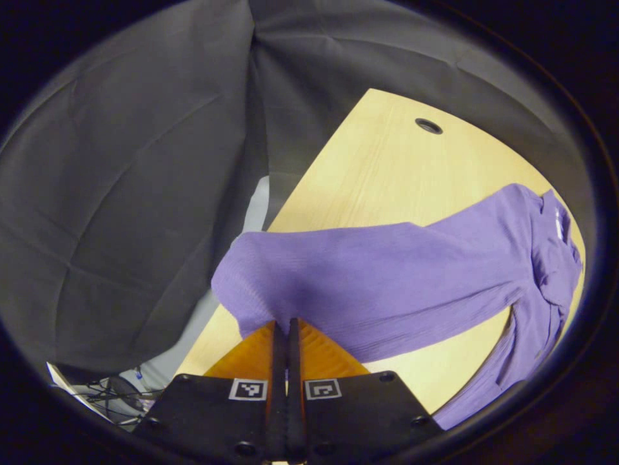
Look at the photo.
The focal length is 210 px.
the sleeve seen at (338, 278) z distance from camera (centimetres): 17.3
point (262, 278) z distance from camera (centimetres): 16.5
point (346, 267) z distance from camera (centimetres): 17.7
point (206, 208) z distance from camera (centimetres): 67.2
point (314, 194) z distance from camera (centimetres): 24.1
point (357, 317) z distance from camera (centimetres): 15.4
